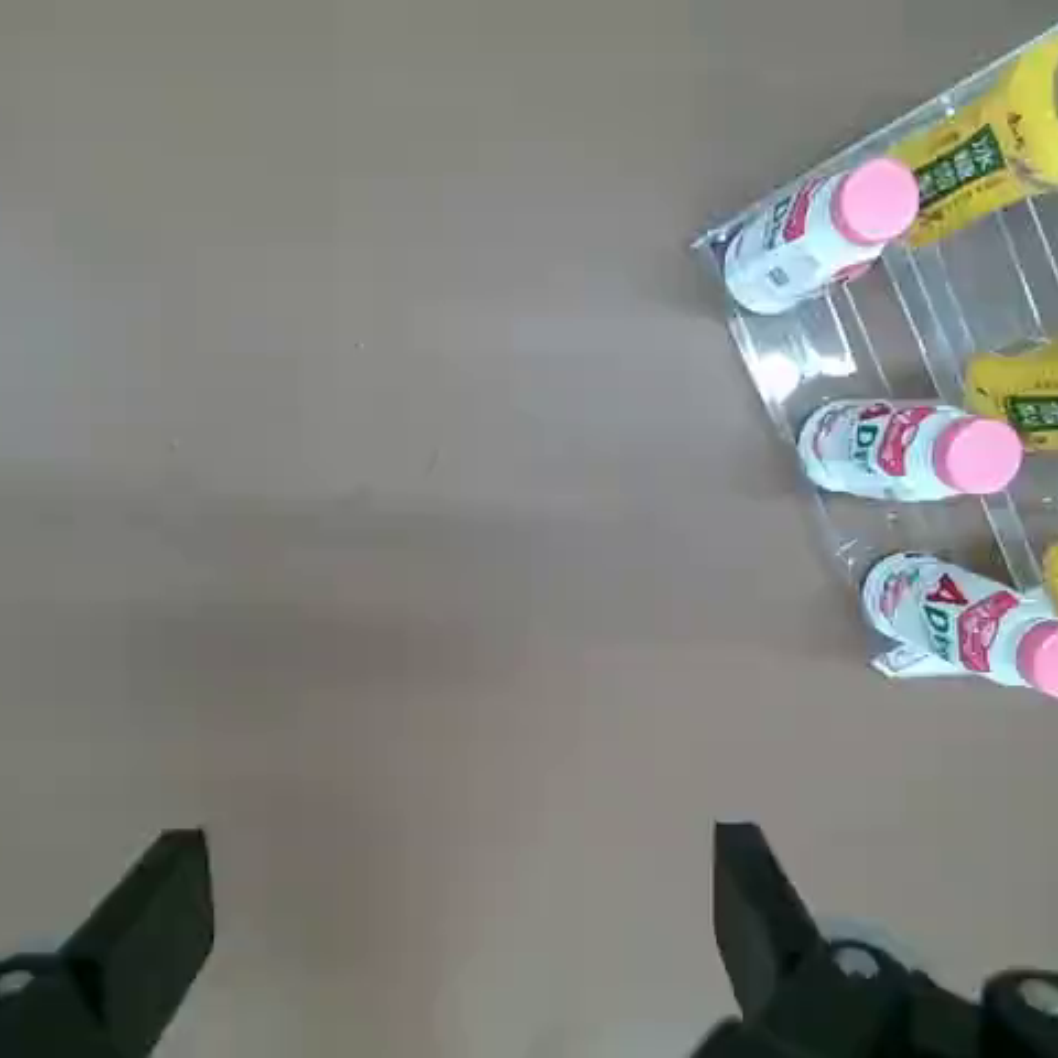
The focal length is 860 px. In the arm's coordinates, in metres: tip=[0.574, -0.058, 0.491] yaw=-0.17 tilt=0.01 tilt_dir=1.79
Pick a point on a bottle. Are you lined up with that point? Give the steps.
Bottle: at (1001, 638)
Going straight down, the gripper lands at: (510, 537)
Error right in the image ≈ 0.277 m
Error up in the image ≈ -0.041 m
Image right, in the arm's axes = (cos(yaw), sin(yaw)) = (cos(-0.17), sin(-0.17)) = (0.986, -0.169)
Image up, in the arm's axes = (-sin(yaw), cos(yaw)) = (0.169, 0.986)
Move = error right × image right + error up × image up = 0.277 × (0.986, -0.169) + (-0.041) × (0.169, 0.986) = (0.266, -0.087) m
Goal = tip + move = (0.574, -0.058) + (0.266, -0.087) = (0.840, -0.145) m
Distance to move = √(0.266² + (-0.087)²) = 0.280 m
Lined up (within 0.02 m)? 0.280 ≥ 0.02, so no
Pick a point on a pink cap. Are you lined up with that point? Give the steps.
Pink cap: at (878, 197)
Going straight down, the gripper lands at: (510, 537)
Error right in the image ≈ 0.186 m
Error up in the image ≈ 0.190 m
Image right, in the arm's axes = (cos(yaw), sin(yaw)) = (cos(-0.17), sin(-0.17)) = (0.986, -0.169)
Image up, in the arm's axes = (-sin(yaw), cos(yaw)) = (0.169, 0.986)
Move = error right × image right + error up × image up = 0.186 × (0.986, -0.169) + 0.190 × (0.169, 0.986) = (0.216, 0.156) m
Goal = tip + move = (0.574, -0.058) + (0.216, 0.156) = (0.790, 0.098) m
Distance to move = √(0.216² + 0.156²) = 0.266 m
Lined up (within 0.02 m)? 0.266 ≥ 0.02, so no
